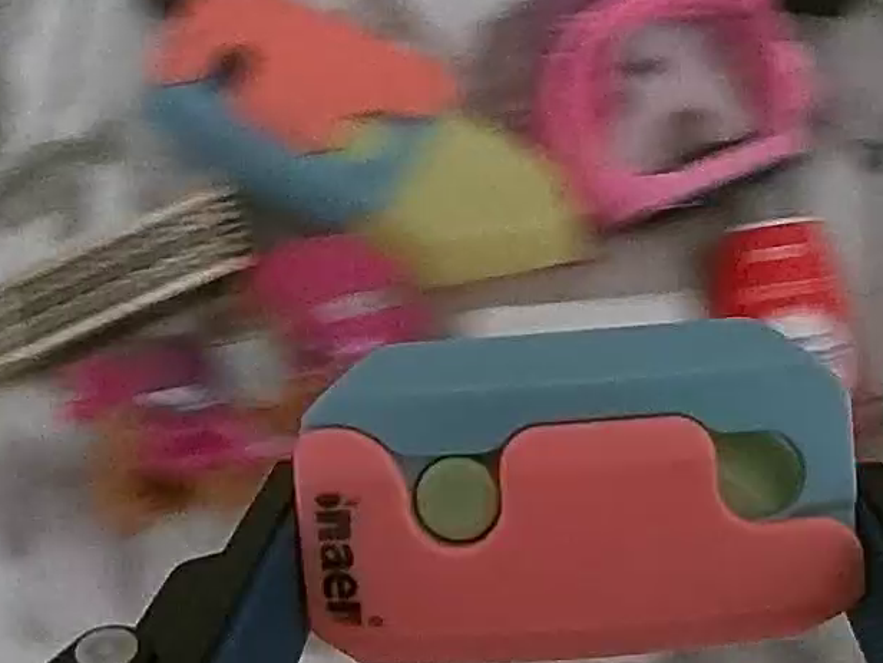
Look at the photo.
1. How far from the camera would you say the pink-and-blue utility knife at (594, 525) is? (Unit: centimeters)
Depth: 9.9 centimeters.
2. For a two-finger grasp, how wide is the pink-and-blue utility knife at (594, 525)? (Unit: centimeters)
I'd say 4.1 centimeters.
